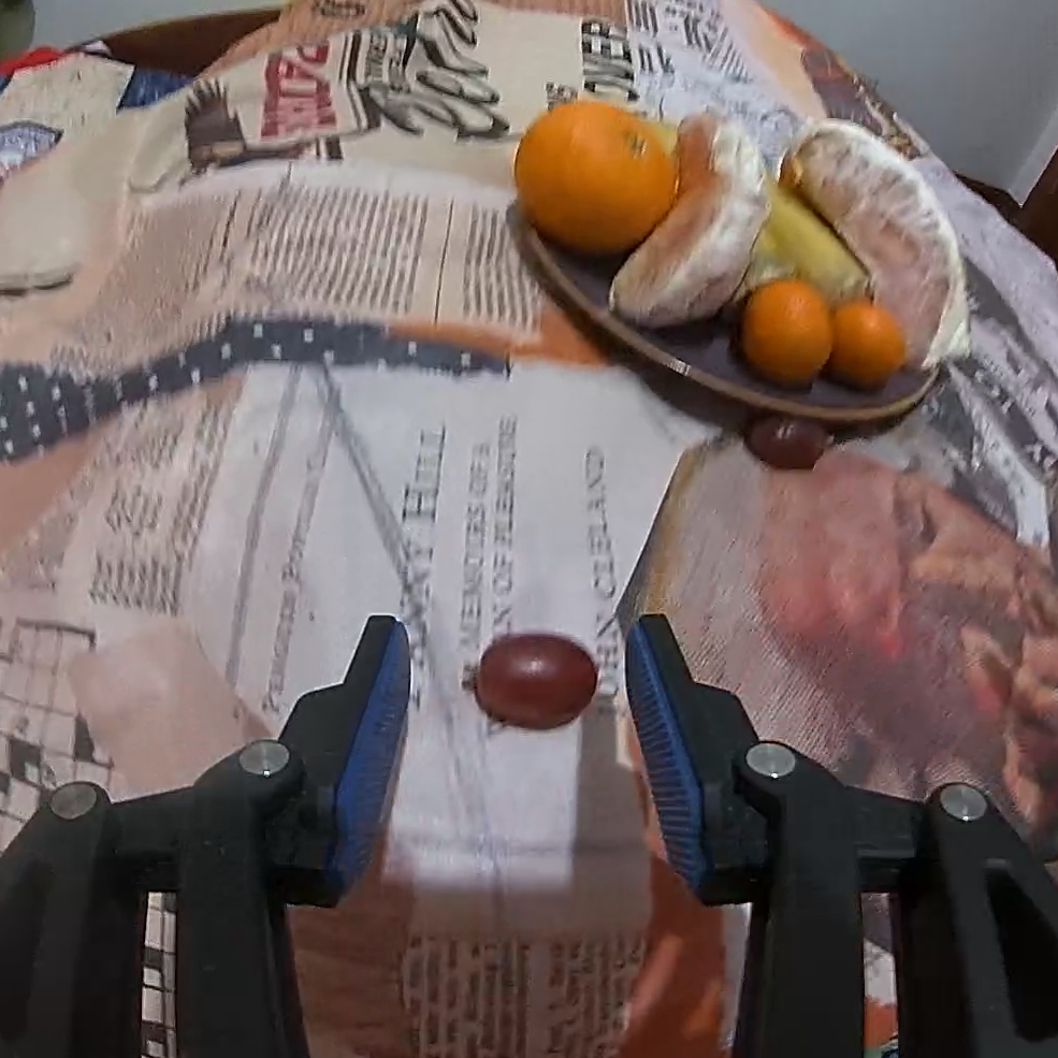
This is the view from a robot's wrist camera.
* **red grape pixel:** (x=537, y=680)
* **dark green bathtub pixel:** Not found
